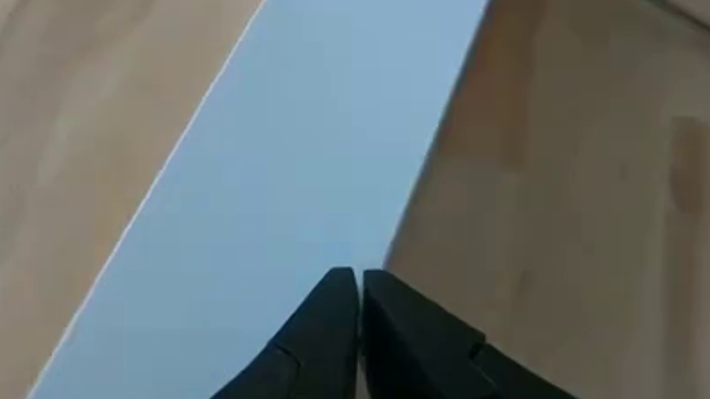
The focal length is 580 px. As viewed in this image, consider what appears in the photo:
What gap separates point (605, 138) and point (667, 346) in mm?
63

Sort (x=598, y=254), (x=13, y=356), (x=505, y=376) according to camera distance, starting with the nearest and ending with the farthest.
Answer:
1. (x=505, y=376)
2. (x=13, y=356)
3. (x=598, y=254)

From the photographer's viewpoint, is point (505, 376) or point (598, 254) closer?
point (505, 376)

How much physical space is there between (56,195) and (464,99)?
12.9 centimetres

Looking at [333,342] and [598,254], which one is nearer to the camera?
[333,342]

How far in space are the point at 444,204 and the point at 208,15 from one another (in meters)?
0.101

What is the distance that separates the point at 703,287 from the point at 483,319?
6.4 centimetres

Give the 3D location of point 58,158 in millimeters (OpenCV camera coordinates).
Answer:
(-91, -13, 170)

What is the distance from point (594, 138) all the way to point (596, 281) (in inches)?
1.80

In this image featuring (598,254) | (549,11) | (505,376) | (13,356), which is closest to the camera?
(505,376)

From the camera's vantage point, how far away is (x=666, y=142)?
0.188 meters

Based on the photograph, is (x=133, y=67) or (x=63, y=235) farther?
(x=133, y=67)

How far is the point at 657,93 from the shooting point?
19.4cm

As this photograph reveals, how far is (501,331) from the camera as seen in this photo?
16.2 cm

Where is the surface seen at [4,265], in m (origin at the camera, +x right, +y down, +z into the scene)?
(-0.100, 0.019, 0.156)

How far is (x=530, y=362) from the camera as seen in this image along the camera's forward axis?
160 mm

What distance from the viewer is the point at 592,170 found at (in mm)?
182

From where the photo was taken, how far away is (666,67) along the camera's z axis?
198mm

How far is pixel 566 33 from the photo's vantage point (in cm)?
20.1

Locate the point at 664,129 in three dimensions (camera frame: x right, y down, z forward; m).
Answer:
(0.096, -0.022, 0.190)

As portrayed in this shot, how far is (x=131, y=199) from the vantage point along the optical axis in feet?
0.547

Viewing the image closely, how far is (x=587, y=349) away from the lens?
6.39 inches

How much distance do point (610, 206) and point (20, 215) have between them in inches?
6.88
